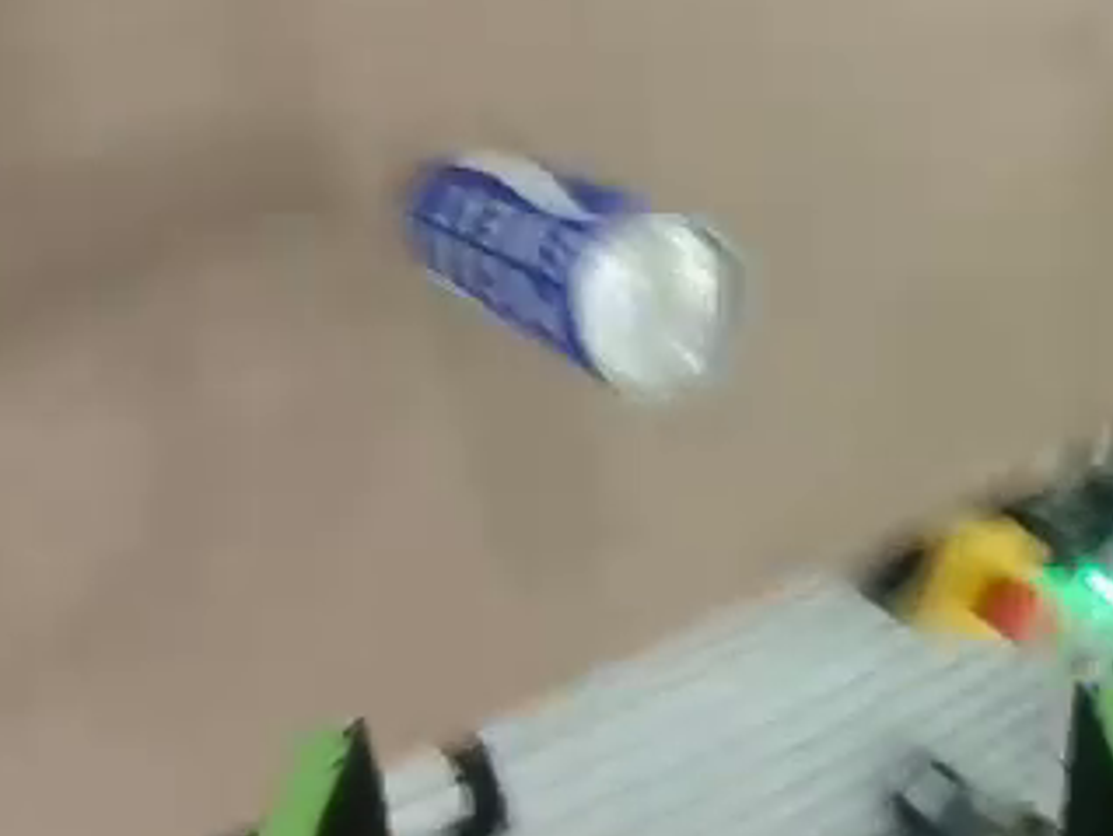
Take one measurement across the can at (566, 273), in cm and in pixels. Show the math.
Physical size ≈ 4.7 cm
Opposite edges: (540, 340), (601, 188)
Size in pixels = √((601 − 540)² + (340 − 188)²) = 164 px
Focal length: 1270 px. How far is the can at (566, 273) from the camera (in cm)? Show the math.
Distance from the camera = focal length × physical size / size in pixels = 1270 × 4.7 / 164 = 36.4 cm
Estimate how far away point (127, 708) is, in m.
0.43
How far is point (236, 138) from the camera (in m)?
0.40
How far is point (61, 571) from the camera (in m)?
0.40
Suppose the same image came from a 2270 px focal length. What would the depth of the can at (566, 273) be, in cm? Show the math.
Distance from the camera = focal length × physical size / size in pixels = 2270 × 4.7 / 164 = 65.1 cm
